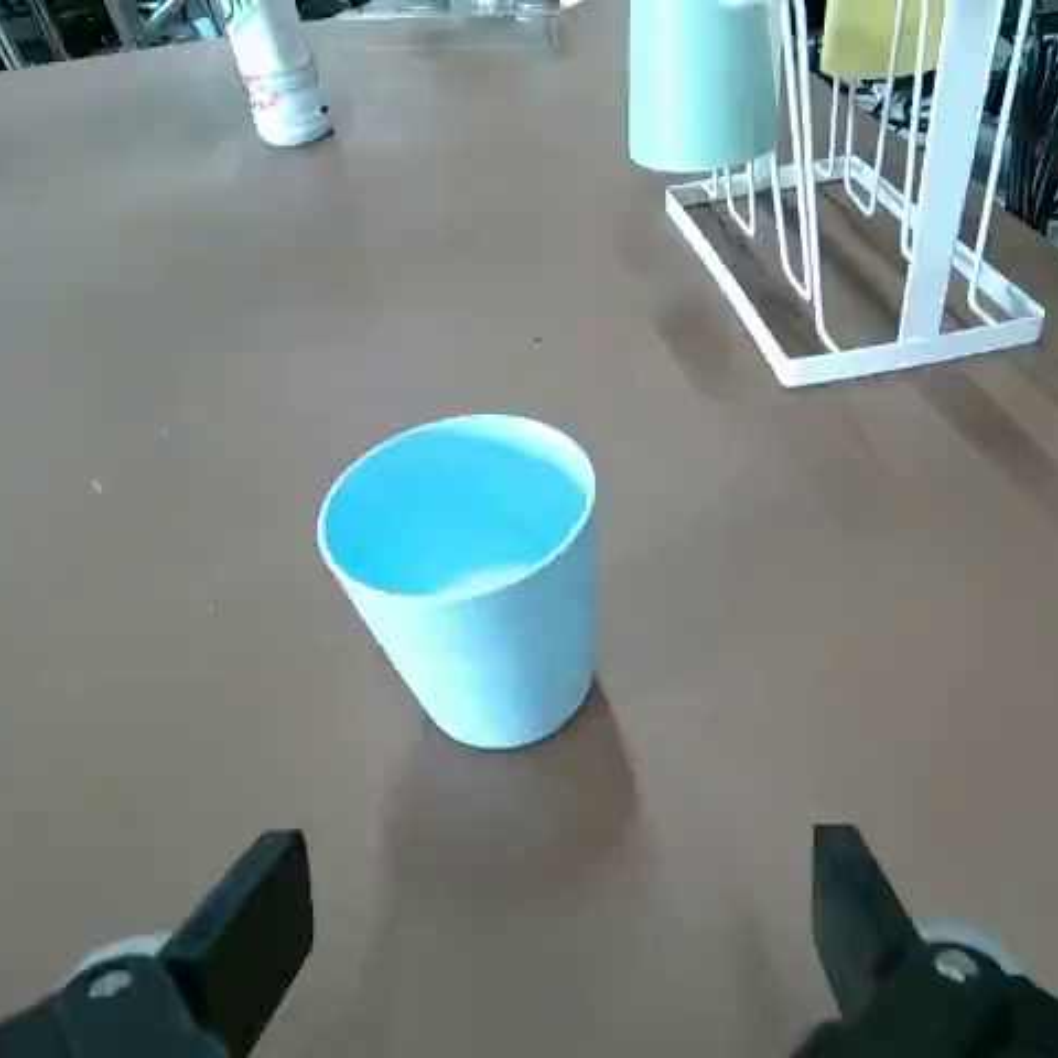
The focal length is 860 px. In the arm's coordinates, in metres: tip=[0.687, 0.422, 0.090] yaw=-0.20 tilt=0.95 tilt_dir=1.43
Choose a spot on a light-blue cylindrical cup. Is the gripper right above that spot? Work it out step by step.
Light-blue cylindrical cup: at (459, 527)
Going straight down, the gripper lands at: (612, 1002)
Offset right in the picture ≈ -0.049 m
Offset up in the picture ≈ 0.136 m
Picture right, in the arm's axes = (cos(yaw), sin(yaw)) = (cos(-0.20), sin(-0.20)) = (0.980, -0.199)
Picture up, in the arm's axes = (-sin(yaw), cos(yaw)) = (0.199, 0.980)
Move = offset right × picture right + offset up × picture up = -0.049 × (0.980, -0.199) + 0.136 × (0.199, 0.980) = (-0.021, 0.143) m
Target = tip + move = (0.687, 0.422) + (-0.021, 0.143) = (0.666, 0.565) m
Length of the move = √((-0.021)² + 0.143²) = 0.145 m
Lined up (within 0.02 m)? 0.145 ≥ 0.02, so no
